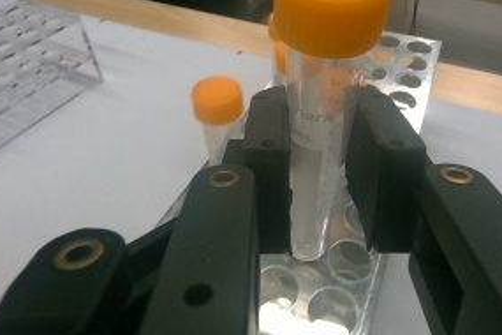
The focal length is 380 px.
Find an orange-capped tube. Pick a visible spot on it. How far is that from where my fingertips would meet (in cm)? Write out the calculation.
Where the fingertips would meet: at (320, 145), depth ≈ 11.2 cm
Orange-capped tube: at (217, 92), depth ≈ 15.7 cm
Ahead = object depth - fingertip depth = 15.7 - 11.2 = 4.5 cm
Right of the fingertips ≈ -3.9 cm
Down from the fingertips ≈ -1.9 cm
Straight-line distance = sqrt(ahead^2 + right^2 + down^2) = sqrt(4.5^2 + (-3.9)^2 + (-1.9)^2) = 6.3 cm
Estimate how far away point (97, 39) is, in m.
0.447
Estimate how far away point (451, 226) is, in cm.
6.2
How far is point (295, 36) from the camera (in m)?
0.063
